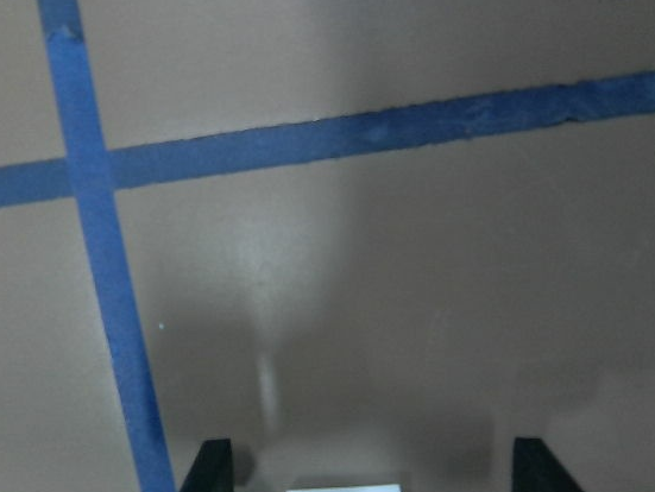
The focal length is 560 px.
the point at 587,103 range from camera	13.3 cm.
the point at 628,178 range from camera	13.6 cm.
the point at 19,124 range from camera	13.9 cm.
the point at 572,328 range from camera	14.6 cm.
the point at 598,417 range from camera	15.2 cm.
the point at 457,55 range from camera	13.1 cm.
